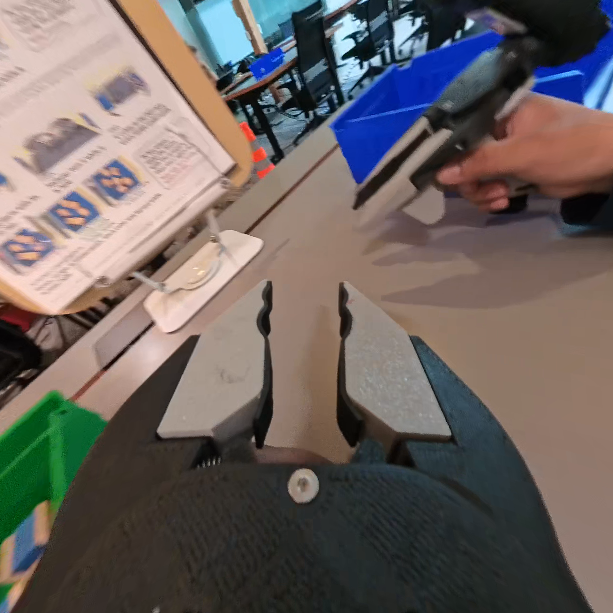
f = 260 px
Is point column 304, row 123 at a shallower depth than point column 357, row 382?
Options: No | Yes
No
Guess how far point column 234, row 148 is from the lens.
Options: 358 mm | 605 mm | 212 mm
358 mm
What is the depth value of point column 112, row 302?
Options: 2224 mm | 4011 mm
2224 mm
